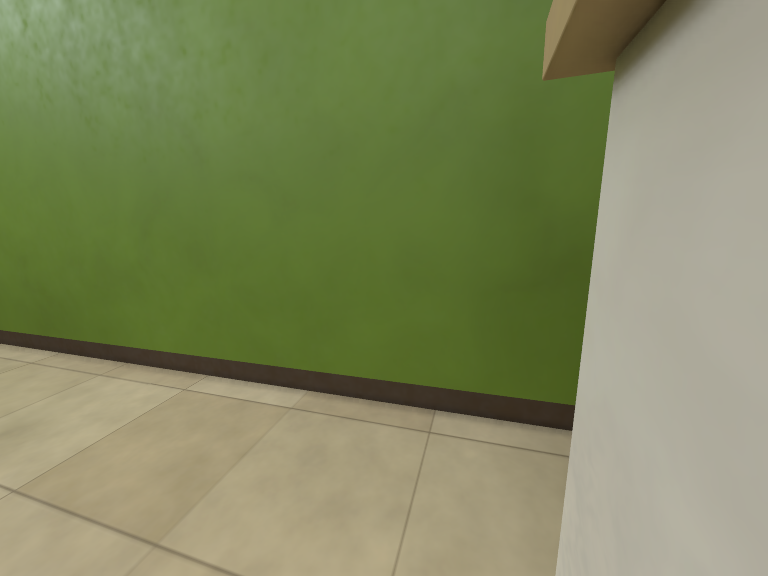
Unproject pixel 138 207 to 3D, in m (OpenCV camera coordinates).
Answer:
(-1.101, -0.361, 1.419)

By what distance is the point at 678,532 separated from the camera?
15.5 cm

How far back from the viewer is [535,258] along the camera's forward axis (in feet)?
3.21

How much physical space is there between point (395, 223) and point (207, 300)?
0.94 metres

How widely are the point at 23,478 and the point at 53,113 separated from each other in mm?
1516

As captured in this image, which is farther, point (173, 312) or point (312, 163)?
point (173, 312)

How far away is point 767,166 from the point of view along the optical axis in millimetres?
113

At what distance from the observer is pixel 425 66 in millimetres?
949

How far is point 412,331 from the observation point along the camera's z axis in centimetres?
115.7

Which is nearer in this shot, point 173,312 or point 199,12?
point 199,12

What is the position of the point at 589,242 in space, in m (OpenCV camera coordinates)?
(0.600, -0.133, 0.925)

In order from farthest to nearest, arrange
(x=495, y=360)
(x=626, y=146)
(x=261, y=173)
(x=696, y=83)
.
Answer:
(x=261, y=173)
(x=495, y=360)
(x=626, y=146)
(x=696, y=83)

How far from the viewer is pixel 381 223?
110.0cm

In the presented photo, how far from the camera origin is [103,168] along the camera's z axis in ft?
4.69

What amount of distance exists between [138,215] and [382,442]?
143.9 centimetres

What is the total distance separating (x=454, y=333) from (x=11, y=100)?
231.2 cm

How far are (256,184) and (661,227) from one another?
4.169ft

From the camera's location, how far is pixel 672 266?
16.8 centimetres

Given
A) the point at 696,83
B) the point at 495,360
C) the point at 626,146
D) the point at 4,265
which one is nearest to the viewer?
the point at 696,83

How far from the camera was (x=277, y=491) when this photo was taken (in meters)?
0.87

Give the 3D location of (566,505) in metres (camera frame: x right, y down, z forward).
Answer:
(0.199, 0.237, 0.345)

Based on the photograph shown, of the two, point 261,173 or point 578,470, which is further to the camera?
point 261,173

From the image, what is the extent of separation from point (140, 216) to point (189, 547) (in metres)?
1.33
